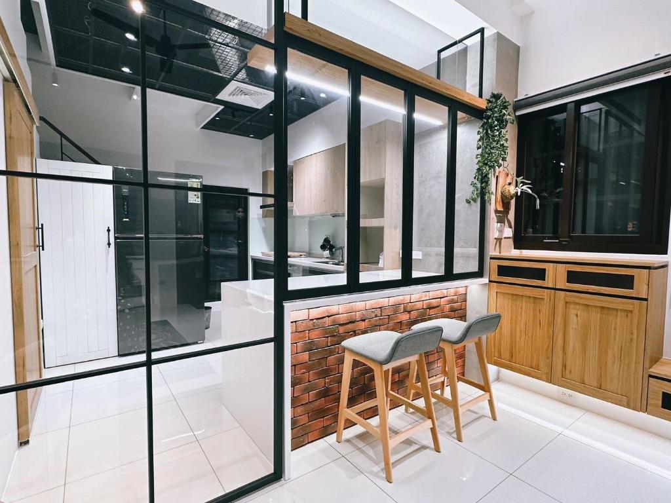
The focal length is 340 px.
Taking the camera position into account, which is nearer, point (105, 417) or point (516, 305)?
point (105, 417)

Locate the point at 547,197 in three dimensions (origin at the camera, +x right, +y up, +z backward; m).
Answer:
(2.18, 0.56, -3.49)

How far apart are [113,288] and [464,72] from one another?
3.60 metres

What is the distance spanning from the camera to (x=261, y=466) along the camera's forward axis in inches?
82.8

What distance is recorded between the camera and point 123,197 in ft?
6.02

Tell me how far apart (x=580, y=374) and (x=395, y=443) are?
1.78m

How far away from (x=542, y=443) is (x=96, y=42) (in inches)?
139

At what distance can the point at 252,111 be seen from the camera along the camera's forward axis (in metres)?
1.92

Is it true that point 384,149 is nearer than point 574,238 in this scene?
Yes

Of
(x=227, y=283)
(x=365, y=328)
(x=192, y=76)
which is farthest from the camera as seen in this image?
(x=365, y=328)

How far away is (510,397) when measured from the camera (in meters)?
3.11

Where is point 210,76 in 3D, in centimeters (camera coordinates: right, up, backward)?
(-65, 91, -177)

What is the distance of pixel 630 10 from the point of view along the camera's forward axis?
2.82 metres

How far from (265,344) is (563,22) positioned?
13.0ft

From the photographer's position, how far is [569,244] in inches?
131

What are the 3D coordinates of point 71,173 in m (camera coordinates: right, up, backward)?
(-1.09, 0.32, -1.40)

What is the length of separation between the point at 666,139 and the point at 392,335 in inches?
109

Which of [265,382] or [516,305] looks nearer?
[265,382]

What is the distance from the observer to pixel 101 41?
1.46 meters

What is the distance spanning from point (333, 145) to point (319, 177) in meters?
0.25

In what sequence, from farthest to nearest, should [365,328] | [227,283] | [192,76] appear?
[365,328]
[227,283]
[192,76]

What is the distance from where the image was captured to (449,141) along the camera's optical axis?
3031 millimetres

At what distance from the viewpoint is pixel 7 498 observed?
159cm
